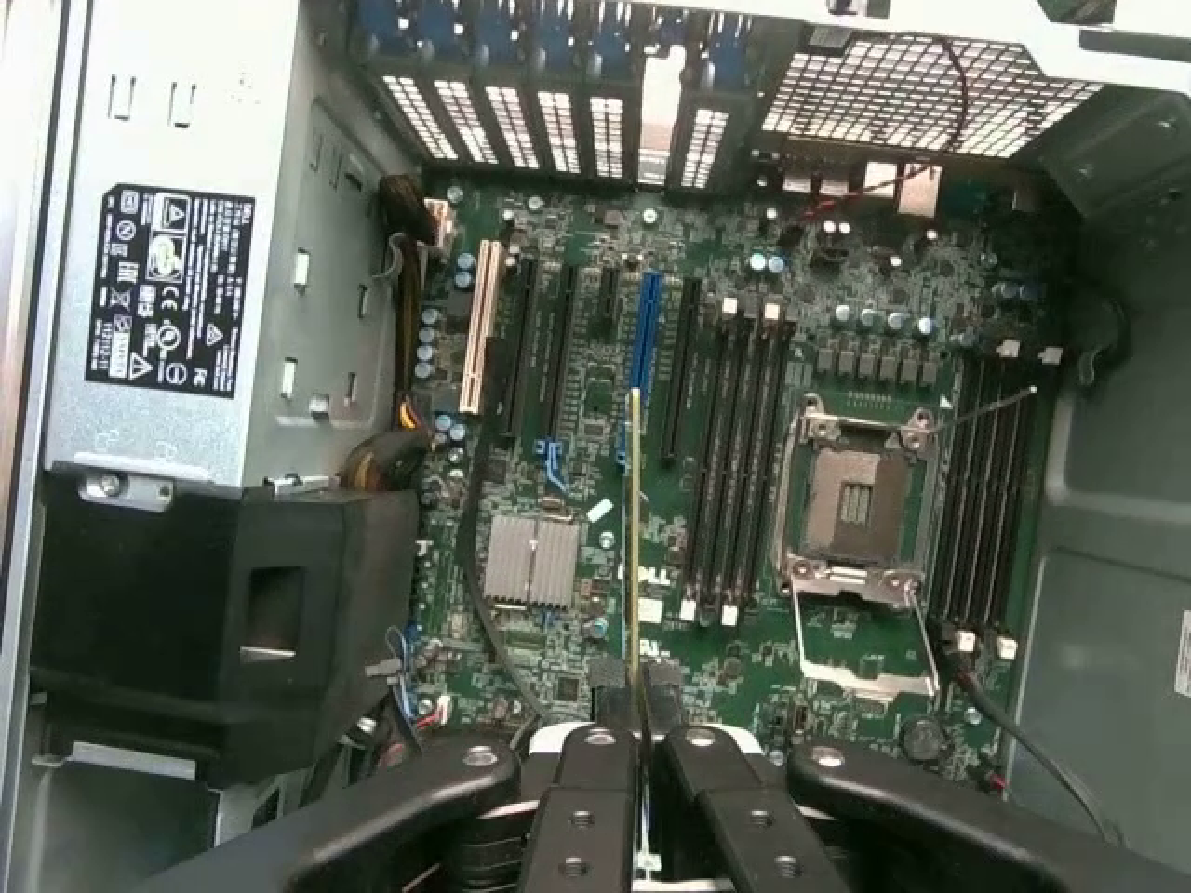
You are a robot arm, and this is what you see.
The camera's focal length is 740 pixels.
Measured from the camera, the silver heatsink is 370mm away.
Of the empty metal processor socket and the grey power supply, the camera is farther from the empty metal processor socket.
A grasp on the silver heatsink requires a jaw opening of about 45mm.
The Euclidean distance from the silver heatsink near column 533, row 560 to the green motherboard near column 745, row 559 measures 107mm.
